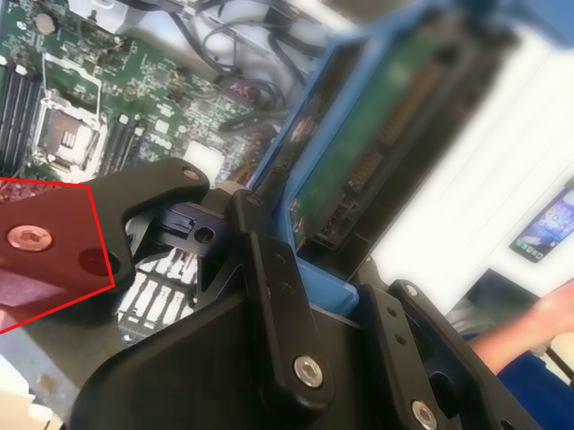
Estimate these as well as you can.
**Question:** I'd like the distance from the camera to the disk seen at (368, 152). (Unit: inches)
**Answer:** 4.3

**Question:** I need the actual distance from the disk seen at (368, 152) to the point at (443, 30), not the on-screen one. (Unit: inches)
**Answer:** 1.6

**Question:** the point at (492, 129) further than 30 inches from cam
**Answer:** No.

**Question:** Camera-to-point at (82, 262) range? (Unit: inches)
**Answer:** 2.6

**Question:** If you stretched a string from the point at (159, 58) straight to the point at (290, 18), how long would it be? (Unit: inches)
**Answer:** 7.0

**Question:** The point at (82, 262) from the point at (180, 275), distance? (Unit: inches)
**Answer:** 18.9

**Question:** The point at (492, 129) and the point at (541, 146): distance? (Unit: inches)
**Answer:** 2.9

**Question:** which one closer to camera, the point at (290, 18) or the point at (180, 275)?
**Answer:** point at (290, 18)

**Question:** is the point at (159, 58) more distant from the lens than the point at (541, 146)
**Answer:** No.

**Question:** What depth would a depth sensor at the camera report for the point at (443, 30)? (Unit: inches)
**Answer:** 3.9

